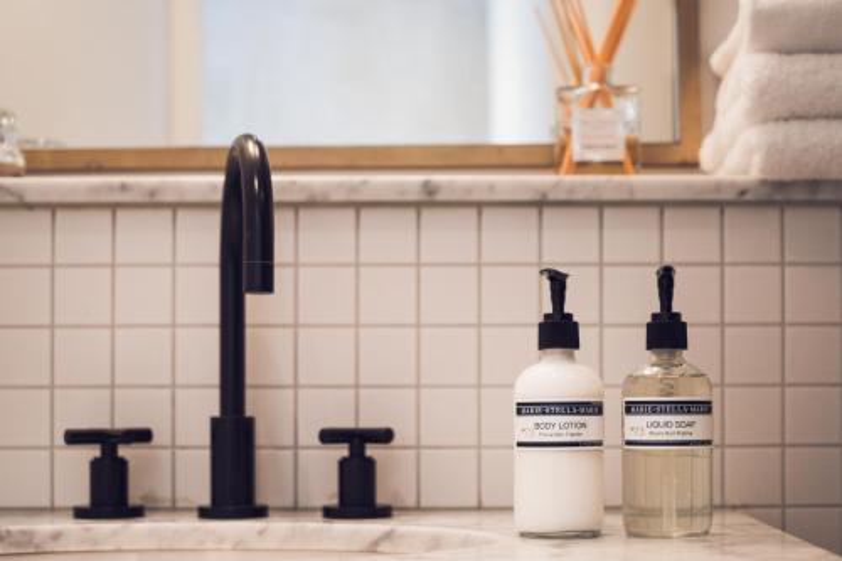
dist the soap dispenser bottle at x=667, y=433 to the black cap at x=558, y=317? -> Around 0.11 metres.
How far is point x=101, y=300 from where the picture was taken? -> Around 1.73 metres.
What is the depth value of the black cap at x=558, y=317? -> Around 1.48 metres.
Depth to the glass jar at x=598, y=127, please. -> Around 1.79 metres.
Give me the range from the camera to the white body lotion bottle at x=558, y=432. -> Around 1.46 metres.
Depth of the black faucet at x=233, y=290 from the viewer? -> Around 1.65 metres.
